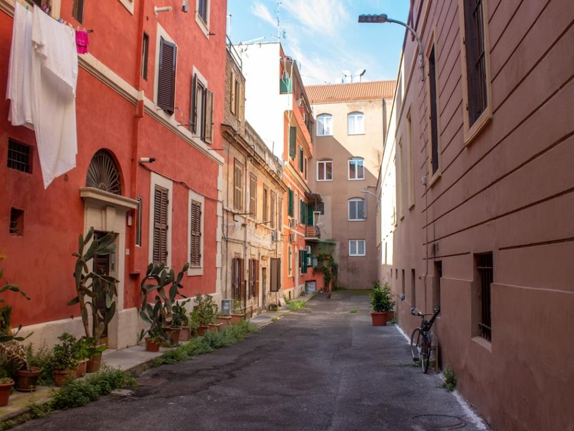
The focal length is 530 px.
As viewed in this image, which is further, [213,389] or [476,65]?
[213,389]

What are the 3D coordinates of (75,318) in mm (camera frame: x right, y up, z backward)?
(-3279, -1601, -8371)

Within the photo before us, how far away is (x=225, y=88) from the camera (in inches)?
677

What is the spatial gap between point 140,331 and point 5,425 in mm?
5421

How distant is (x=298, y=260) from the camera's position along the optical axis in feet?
106

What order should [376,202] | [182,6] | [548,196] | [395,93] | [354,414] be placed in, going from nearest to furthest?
[548,196], [354,414], [182,6], [395,93], [376,202]

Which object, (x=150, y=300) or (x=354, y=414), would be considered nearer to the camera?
(x=354, y=414)

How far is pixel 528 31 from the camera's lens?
408 cm

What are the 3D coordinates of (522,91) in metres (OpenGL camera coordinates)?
(1.89, 1.00, -4.26)

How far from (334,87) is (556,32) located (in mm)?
42226

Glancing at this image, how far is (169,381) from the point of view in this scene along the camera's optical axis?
8.05 meters

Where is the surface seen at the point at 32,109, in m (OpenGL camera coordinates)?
(-3.19, 1.33, -6.78)

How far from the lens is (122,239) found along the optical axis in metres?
10.1

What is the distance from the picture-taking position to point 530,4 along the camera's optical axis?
4.01 metres

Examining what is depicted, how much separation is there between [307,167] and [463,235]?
31.8 m

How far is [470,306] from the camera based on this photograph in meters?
6.25

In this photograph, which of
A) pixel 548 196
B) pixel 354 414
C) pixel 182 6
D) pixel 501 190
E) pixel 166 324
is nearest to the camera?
pixel 548 196

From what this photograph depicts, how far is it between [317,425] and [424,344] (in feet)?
12.2

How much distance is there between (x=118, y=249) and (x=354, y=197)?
100ft

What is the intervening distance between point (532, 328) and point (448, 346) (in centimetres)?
394

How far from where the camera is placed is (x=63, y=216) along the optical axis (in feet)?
26.8

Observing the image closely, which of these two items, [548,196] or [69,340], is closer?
[548,196]

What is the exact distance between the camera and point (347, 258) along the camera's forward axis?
3865 centimetres
